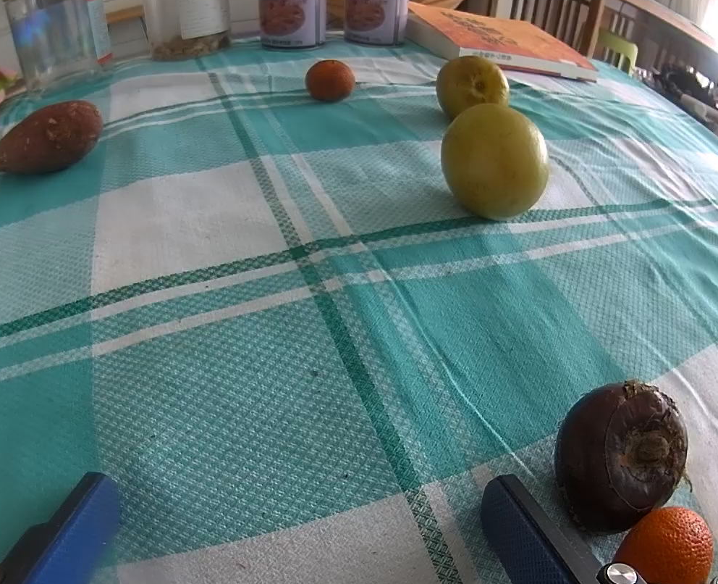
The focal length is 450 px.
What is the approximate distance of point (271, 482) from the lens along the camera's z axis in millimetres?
106

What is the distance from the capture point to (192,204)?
7.38 inches

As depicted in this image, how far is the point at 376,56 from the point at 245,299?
31.7cm

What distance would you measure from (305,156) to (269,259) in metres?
0.08

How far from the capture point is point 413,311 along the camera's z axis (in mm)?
154

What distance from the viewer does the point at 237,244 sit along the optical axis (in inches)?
6.70

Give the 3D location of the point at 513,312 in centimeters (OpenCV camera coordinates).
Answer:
(5.8, 0.6, 16.0)

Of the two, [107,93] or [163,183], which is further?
[107,93]

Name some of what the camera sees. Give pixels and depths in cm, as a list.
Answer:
- brown oblong fruit (48, 137): 18.7 cm
- checked tablecloth (230, 279): 15.7 cm
- dark purple round fruit (622, 466): 9.8 cm
- orange book (496, 38): 41.0 cm

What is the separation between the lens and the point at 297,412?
0.12 meters

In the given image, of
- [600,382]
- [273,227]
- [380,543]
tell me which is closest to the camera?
[380,543]

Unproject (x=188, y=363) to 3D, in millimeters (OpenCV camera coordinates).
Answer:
(-52, 21, 129)

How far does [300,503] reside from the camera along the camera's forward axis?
103 millimetres

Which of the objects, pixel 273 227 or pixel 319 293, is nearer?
pixel 319 293

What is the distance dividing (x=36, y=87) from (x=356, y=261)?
0.37 meters

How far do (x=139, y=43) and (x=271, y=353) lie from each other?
396mm

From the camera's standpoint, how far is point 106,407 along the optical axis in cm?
11.5

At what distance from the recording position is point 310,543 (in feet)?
0.32
